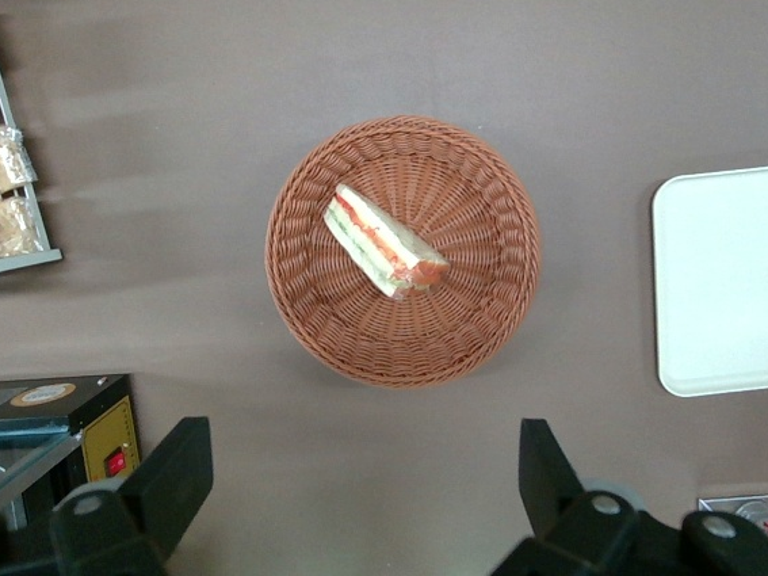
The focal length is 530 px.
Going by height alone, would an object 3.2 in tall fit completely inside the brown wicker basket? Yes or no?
No.
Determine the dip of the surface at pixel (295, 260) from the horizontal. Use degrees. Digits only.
57
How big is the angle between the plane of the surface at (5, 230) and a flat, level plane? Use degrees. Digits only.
8
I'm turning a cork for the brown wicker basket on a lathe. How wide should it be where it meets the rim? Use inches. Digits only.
10.8
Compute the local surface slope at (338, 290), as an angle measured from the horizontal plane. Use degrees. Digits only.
2
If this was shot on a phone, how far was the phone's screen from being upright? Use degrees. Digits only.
78
